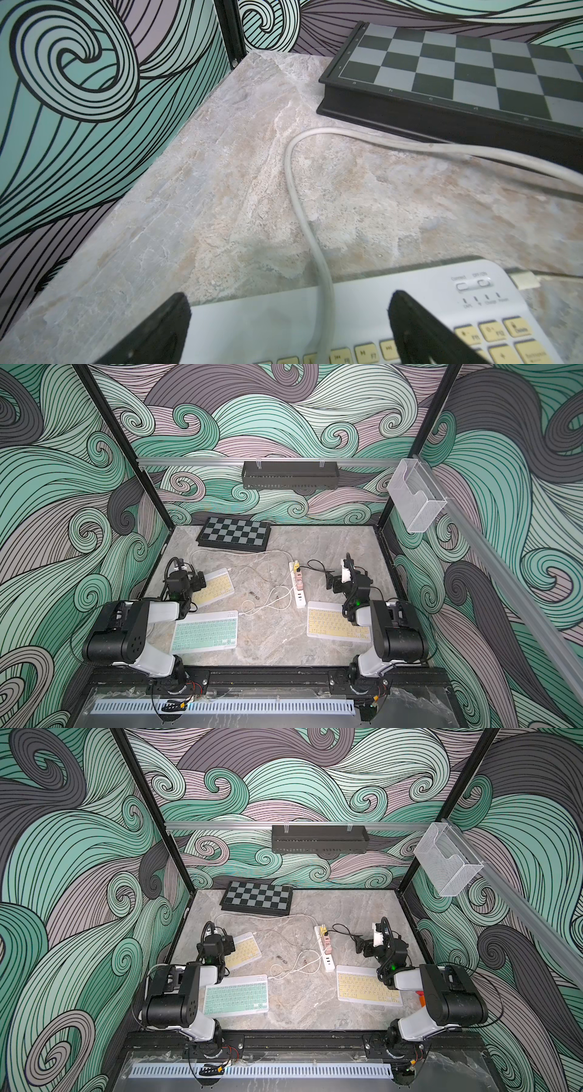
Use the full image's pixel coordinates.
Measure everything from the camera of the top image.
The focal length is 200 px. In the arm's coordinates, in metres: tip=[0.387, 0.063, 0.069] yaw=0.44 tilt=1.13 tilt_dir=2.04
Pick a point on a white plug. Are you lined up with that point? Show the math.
White plug: at (523, 281)
Spot straight below the gripper: (293, 320)
Gap right in the picture ≈ 0.174 m
Gap up in the picture ≈ 0.021 m
Picture right, in the arm's axes = (cos(yaw), sin(yaw)) = (cos(0.44), sin(0.44)) = (0.905, 0.426)
Picture up, in the arm's axes = (-sin(yaw), cos(yaw)) = (-0.426, 0.905)
Move = gap right × picture right + gap up × picture up = 0.174 × (0.905, 0.426) + 0.021 × (-0.426, 0.905) = (0.149, 0.093) m
Target = tip + move = (0.387, 0.063) + (0.149, 0.093) = (0.536, 0.156) m
Length of the move = √(0.149² + 0.093²) = 0.176 m
Lined up (within 0.02 m)? 0.176 ≥ 0.02, so no
